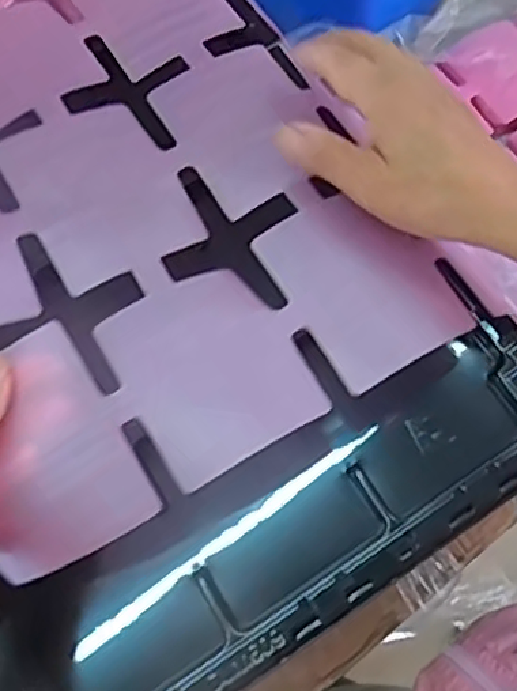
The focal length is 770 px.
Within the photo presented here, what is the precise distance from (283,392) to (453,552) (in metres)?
0.276

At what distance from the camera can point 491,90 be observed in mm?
617

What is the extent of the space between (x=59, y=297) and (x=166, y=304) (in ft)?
0.154

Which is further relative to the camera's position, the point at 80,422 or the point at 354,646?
the point at 354,646

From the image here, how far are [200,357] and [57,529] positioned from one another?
0.296 ft

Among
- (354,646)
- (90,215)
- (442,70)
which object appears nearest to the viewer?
(90,215)

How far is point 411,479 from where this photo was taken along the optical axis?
0.359 m

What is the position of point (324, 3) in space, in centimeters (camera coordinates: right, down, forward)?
(5.5, -28.3, 62.0)

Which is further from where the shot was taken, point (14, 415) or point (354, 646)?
point (354, 646)

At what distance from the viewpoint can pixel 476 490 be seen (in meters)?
0.337

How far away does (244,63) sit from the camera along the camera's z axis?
0.401 meters

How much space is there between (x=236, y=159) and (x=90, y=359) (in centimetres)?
12.6

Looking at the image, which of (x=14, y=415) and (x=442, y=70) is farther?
(x=442, y=70)

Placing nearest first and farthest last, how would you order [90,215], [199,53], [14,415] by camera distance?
[14,415] < [90,215] < [199,53]

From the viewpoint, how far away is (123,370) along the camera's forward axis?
332 millimetres

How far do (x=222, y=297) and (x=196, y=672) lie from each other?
0.521ft

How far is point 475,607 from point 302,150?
0.518 m

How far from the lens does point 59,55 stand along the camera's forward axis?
1.340ft

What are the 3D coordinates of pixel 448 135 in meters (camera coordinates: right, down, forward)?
(0.081, -0.090, 0.320)

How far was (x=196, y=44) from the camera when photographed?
0.407 m

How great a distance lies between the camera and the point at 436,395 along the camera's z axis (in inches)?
14.45

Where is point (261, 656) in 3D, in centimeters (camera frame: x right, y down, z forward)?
(0.2, 12.8, 32.5)

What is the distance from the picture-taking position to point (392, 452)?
361mm
